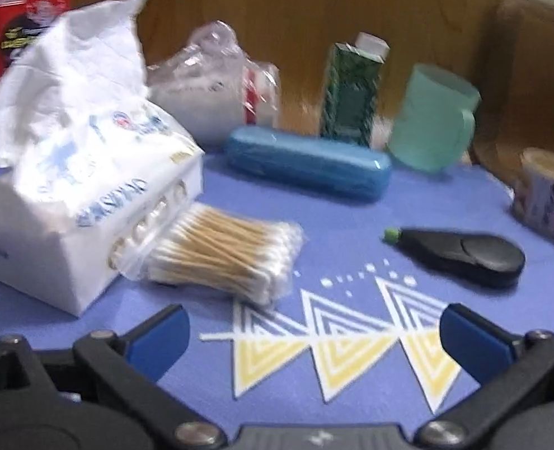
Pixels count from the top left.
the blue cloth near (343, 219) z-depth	301 mm
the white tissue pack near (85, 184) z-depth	188 mm
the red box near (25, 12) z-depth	293 mm
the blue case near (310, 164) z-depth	334 mm
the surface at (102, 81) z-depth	227 mm
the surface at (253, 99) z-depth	382 mm
